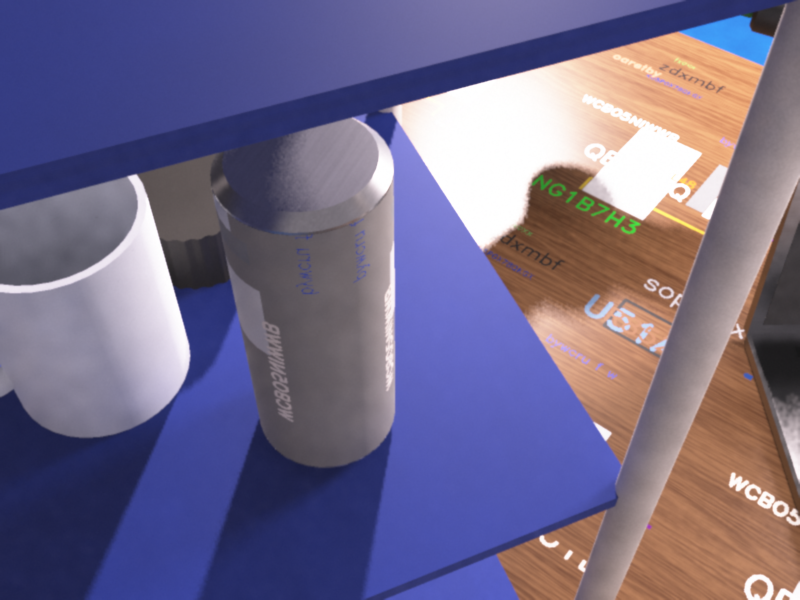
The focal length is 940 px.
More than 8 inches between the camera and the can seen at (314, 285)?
Yes
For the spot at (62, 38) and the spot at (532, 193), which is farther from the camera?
The spot at (532, 193)
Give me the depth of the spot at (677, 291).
Approx. 27.8 inches
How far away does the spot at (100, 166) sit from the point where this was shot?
Approx. 6.0 inches
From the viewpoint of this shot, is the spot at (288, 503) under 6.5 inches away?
No
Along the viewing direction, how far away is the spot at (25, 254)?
Approx. 14.4 inches
